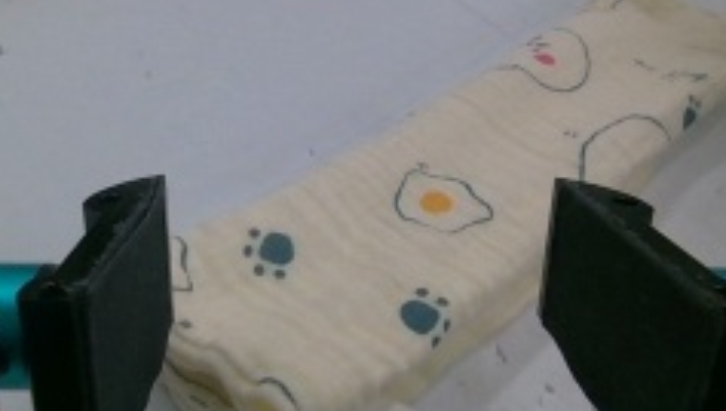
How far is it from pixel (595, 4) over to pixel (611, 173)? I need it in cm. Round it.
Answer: 12
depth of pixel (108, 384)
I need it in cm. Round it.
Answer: 8
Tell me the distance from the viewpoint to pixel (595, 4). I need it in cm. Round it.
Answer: 32
